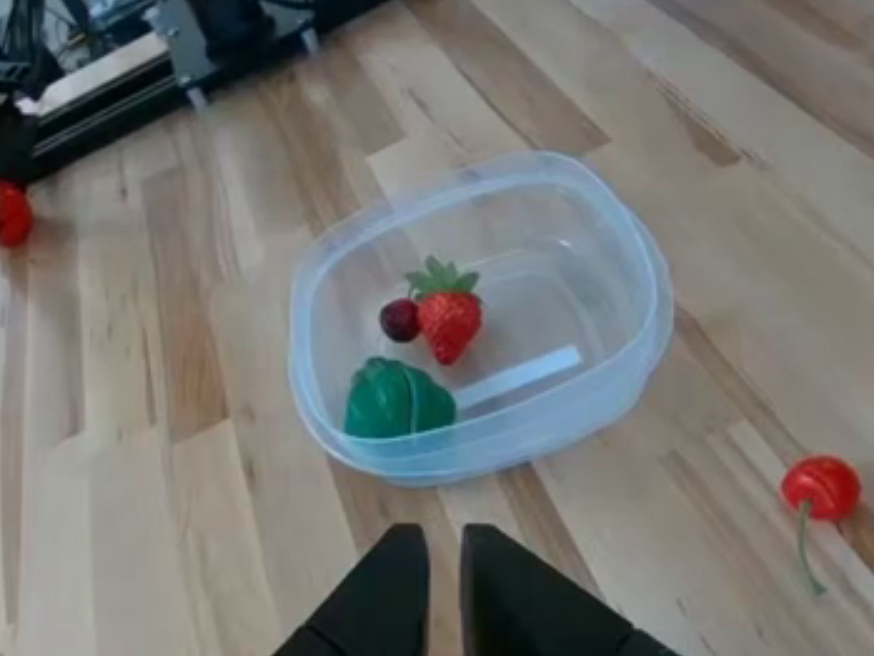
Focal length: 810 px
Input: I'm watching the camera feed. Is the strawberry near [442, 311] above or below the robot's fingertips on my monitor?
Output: Above
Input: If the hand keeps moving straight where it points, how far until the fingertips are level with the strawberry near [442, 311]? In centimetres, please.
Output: 29.0 cm
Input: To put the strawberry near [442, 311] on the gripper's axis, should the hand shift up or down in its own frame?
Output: Down
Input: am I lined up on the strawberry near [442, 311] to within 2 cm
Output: No
